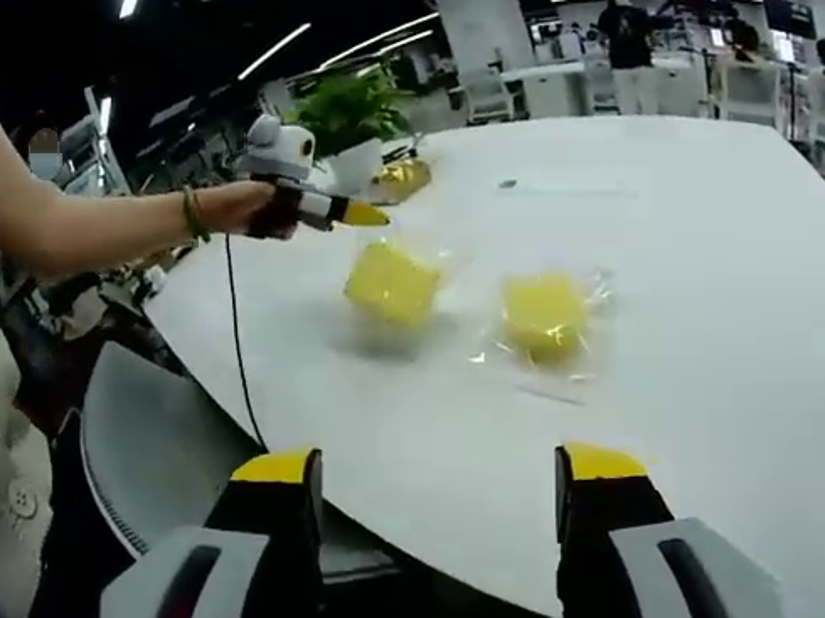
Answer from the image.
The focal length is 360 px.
If the camera were focused on the potted plant, would switching to the yellow silicone block located at (x=391, y=283) mean focusing nearer?
=> yes
Would the camera flash's light be stronger by the time it reached the potted plant than at the yellow silicone block located at (x=391, y=283)?
=> no
